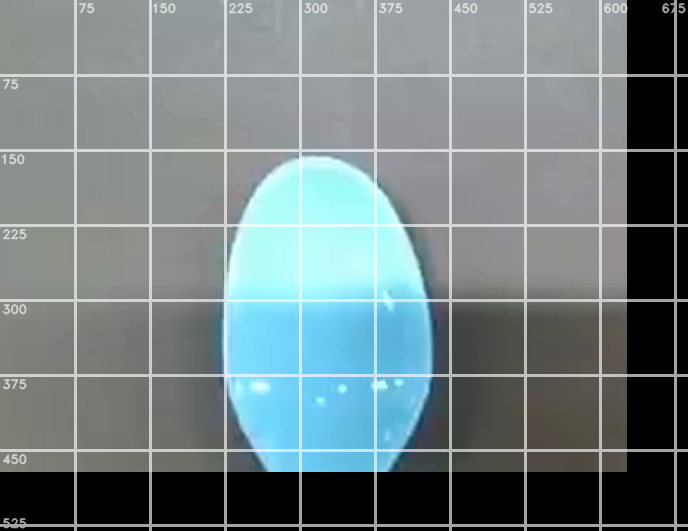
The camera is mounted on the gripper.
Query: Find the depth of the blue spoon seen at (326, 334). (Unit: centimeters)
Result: Around 14.1 cm
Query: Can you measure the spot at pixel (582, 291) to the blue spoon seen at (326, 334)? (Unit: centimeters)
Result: Around 4.1 cm
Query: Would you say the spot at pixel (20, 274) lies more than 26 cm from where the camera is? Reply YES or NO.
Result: NO
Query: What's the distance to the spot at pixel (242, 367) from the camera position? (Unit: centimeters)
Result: Around 14.5 cm
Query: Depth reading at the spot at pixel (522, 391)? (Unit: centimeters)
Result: Around 14.5 cm
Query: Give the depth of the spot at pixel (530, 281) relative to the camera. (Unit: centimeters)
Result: Around 14.3 cm
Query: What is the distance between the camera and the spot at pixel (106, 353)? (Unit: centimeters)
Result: Around 15.7 cm
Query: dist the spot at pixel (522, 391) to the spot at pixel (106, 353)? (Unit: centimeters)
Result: Around 6.8 cm
